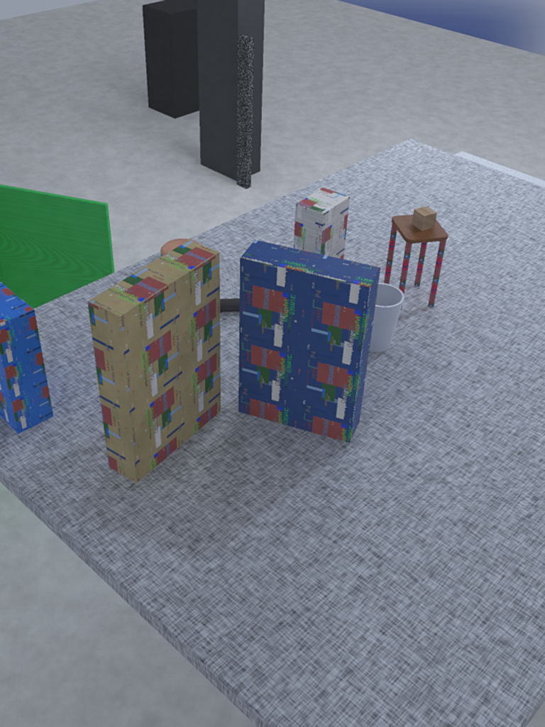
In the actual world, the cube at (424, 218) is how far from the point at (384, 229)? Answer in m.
0.34
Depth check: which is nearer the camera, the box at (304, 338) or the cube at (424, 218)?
box
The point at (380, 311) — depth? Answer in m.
1.35
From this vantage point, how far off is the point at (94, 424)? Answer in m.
1.24
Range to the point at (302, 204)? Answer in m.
1.51
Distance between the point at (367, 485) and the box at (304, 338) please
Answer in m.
0.23
